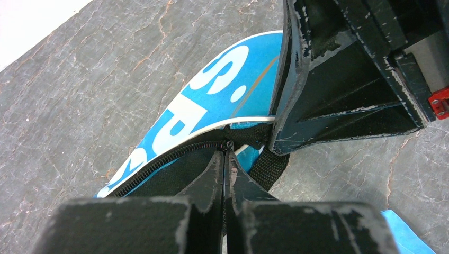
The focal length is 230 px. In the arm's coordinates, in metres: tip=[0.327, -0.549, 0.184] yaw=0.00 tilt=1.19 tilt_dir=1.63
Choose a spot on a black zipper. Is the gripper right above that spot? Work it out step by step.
Black zipper: pixel (223, 145)
Spot straight below the gripper: (244, 177)
Offset right in the image: about 0.001 m
Offset up in the image: about 0.006 m
Image right, in the arm's axes = (cos(yaw), sin(yaw)) = (cos(0.00), sin(0.00)) = (1.000, 0.000)
Image up, in the arm's axes = (-sin(yaw), cos(yaw)) = (0.000, 1.000)
Move = offset right * image right + offset up * image up = 0.001 * (1.000, 0.000) + 0.006 * (0.000, 1.000) = (0.001, 0.006) m
Target = tip + move = (0.327, -0.549) + (0.001, 0.006) = (0.328, -0.543) m
Length of the move = sqrt(0.001^2 + 0.006^2) = 0.006 m
Lined up (within 0.02 m)? 0.006 < 0.02, so yes
